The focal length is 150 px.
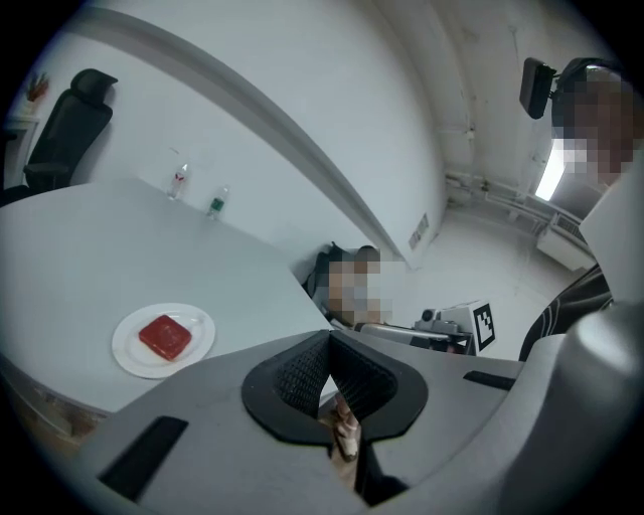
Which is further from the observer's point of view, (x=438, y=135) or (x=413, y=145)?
(x=438, y=135)

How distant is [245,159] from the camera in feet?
2.48

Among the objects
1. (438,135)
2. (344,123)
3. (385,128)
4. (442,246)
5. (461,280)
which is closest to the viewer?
(344,123)

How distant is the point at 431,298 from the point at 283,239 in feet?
8.37

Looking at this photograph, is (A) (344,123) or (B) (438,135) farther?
(B) (438,135)

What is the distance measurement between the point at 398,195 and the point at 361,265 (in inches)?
35.21

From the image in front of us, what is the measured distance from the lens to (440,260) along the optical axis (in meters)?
2.38

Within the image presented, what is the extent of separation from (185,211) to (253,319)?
2.234ft

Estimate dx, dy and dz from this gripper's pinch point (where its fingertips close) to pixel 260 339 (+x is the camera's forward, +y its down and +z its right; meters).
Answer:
(0.179, 0.124, -0.148)

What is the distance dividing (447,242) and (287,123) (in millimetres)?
3043

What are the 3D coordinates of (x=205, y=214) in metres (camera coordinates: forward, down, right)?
(0.736, -0.246, -0.693)

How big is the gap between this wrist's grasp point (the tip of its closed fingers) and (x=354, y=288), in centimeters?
107.0

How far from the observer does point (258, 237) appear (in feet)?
3.35

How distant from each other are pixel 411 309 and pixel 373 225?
5.737ft

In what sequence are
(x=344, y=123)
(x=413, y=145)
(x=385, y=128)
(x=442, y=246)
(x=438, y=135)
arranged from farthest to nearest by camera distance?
(x=442, y=246) → (x=438, y=135) → (x=413, y=145) → (x=385, y=128) → (x=344, y=123)

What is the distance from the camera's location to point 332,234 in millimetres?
1397

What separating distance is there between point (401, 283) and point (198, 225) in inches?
115.32

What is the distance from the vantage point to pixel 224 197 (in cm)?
76.4

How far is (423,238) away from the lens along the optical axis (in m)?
2.32

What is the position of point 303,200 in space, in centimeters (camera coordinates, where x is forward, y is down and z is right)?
(109.1, -42.2, -16.3)

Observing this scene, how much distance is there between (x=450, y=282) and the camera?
7.085 ft

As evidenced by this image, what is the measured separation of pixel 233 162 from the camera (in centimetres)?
72.9

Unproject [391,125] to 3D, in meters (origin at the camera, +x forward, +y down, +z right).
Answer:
(1.014, -1.148, 0.579)

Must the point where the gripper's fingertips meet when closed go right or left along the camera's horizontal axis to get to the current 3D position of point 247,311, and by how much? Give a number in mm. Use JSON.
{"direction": "left", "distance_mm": 201}

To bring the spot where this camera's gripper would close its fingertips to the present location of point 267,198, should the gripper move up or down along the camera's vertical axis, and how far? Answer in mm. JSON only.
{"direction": "up", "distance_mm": 443}

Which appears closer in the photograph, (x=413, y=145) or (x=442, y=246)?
(x=413, y=145)

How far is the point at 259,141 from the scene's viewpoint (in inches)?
29.35
